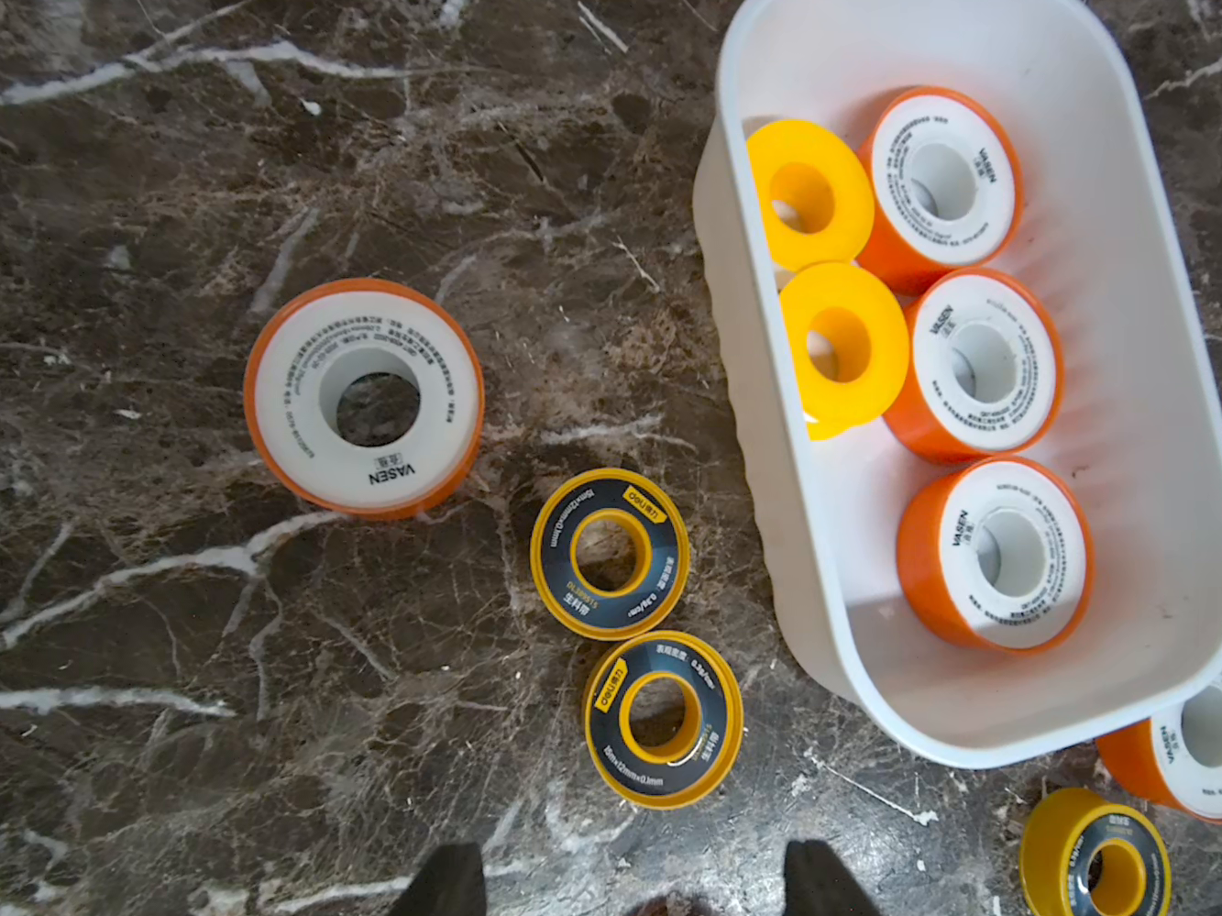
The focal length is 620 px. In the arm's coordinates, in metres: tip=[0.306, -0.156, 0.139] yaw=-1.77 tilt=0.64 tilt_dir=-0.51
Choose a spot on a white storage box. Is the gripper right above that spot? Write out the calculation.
White storage box: at (834, 38)
Where the gripper would land: (550, 722)
Offset right in the picture ≈ 0.099 m
Offset up in the picture ≈ 0.235 m
Picture right, in the arm's axes = (cos(yaw), sin(yaw)) = (cos(-1.77), sin(-1.77)) = (-0.198, -0.980)
Picture up, in the arm's axes = (-sin(yaw), cos(yaw)) = (0.980, -0.198)
Move = offset right * picture right + offset up * picture up = 0.099 * (-0.198, -0.980) + 0.235 * (0.980, -0.198) = (0.211, -0.144) m
New position = tip + move = (0.306, -0.156) + (0.211, -0.144) = (0.517, -0.300) m
Distance to move = sqrt(0.211^2 + (-0.144)^2) = 0.255 m
Lined up (within 0.02 m)? 0.255 >= 0.02, so no
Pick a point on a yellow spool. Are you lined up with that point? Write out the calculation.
Yellow spool: at (1085, 837)
Where the gripper would land: (550, 722)
Offset right in the picture ≈ 0.208 m
Offset up in the picture ≈ -0.047 m
Picture right, in the arm's axes = (cos(yaw), sin(yaw)) = (cos(-1.77), sin(-1.77)) = (-0.198, -0.980)
Picture up, in the arm's axes = (-sin(yaw), cos(yaw)) = (0.980, -0.198)
Move = offset right * picture right + offset up * picture up = 0.208 * (-0.198, -0.980) + (-0.047) * (0.980, -0.198) = (-0.087, -0.195) m
New position = tip + move = (0.306, -0.156) + (-0.087, -0.195) = (0.219, -0.351) m
Distance to move = sqrt((-0.087)^2 + (-0.195)^2) = 0.214 m
Lined up (within 0.02 m)? 0.214 >= 0.02, so no
